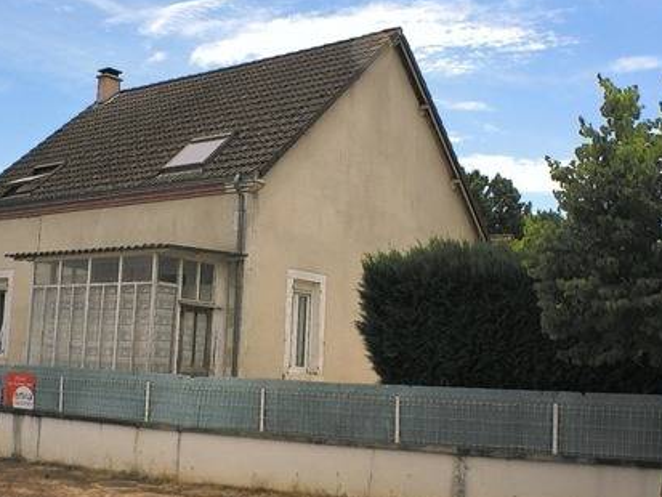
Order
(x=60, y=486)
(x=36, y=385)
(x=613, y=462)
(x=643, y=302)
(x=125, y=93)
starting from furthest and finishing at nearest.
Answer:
(x=125, y=93)
(x=36, y=385)
(x=60, y=486)
(x=613, y=462)
(x=643, y=302)

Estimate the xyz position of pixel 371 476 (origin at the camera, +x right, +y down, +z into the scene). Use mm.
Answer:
(528, 3073, 13285)

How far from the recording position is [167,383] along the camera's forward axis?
15.5m

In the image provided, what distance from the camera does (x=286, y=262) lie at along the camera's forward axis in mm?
19949

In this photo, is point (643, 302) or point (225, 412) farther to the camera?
point (225, 412)

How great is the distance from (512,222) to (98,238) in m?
28.4

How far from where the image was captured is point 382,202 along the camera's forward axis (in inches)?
886

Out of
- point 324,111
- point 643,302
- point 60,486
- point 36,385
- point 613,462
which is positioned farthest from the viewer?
point 324,111

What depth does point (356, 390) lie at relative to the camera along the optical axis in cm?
1370

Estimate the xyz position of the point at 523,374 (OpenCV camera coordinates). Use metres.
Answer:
(2.63, 1.73, 13.78)

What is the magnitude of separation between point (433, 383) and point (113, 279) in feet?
23.8

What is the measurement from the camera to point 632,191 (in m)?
9.27

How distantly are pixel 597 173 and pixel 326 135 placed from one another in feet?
38.8

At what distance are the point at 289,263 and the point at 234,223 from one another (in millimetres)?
1529

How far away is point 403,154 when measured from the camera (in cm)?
2321

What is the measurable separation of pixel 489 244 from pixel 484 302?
1115 mm

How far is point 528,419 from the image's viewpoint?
1243 centimetres

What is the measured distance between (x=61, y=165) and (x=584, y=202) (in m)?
18.0

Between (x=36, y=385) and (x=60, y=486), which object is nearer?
(x=60, y=486)

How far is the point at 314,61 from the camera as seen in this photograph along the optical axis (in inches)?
915

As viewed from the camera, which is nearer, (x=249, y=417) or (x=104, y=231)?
(x=249, y=417)

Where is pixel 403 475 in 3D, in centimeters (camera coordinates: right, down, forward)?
(94, 299, 1305)

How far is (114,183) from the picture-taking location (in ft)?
72.4
